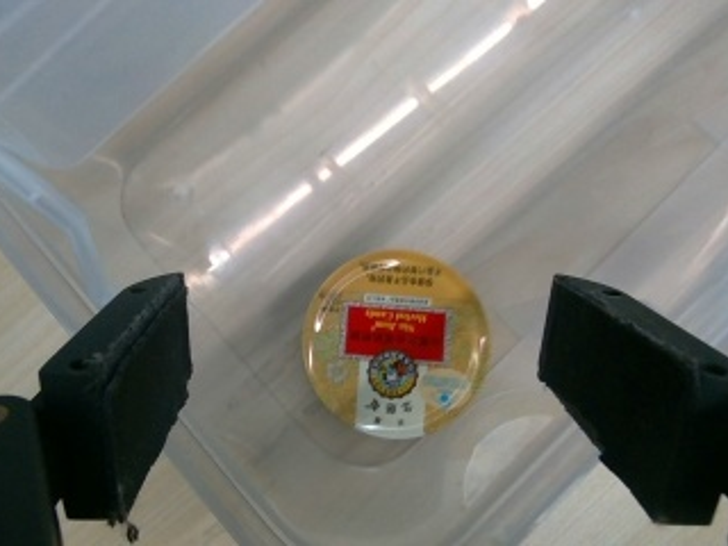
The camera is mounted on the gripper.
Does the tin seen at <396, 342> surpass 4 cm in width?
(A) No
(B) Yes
(B)
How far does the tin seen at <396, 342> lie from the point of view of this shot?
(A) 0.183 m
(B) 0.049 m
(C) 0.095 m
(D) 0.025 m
(A)
